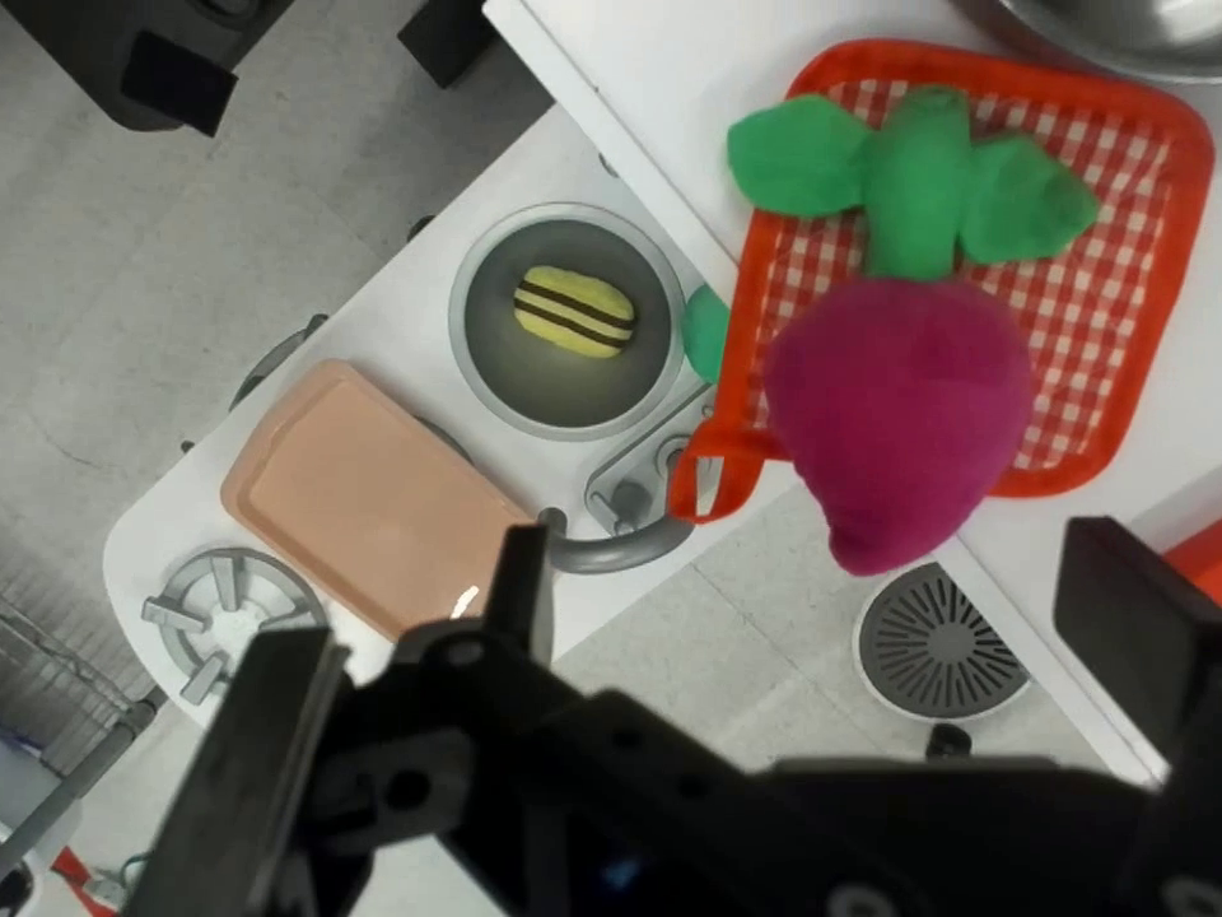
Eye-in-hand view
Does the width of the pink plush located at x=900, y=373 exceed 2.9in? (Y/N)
N
